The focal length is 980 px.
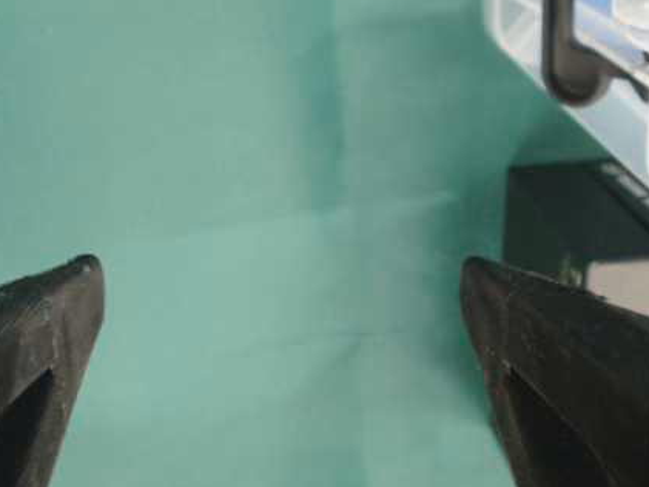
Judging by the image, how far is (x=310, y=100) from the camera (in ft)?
1.305

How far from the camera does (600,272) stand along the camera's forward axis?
35.2cm

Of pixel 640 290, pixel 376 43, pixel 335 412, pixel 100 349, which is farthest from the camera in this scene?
pixel 335 412

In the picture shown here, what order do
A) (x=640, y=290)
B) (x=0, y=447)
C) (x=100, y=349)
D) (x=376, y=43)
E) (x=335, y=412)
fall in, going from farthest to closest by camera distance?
(x=335, y=412)
(x=100, y=349)
(x=376, y=43)
(x=640, y=290)
(x=0, y=447)

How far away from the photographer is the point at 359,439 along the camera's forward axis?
480mm

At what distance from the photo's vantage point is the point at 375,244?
433mm

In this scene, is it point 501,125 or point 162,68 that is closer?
point 162,68

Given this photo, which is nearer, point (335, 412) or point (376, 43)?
point (376, 43)

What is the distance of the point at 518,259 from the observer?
0.425 meters

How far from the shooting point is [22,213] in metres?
0.395

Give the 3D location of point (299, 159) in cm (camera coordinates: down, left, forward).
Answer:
(-3.5, 1.0, 40.8)

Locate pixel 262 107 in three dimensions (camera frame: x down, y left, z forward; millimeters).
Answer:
(-55, 25, 395)

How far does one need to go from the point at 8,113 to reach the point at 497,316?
0.926ft

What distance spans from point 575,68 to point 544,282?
0.172m

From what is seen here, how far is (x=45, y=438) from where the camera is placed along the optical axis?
13.9 centimetres

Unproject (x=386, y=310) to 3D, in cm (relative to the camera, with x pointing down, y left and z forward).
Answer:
(3.1, -2.8, 44.9)

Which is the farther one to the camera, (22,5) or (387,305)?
(387,305)

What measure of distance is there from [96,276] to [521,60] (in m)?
0.250

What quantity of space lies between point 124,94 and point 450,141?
0.138 metres

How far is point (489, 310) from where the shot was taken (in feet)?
0.482

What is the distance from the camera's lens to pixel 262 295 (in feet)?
1.422

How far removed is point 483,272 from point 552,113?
0.946ft

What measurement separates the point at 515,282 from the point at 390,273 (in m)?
0.297
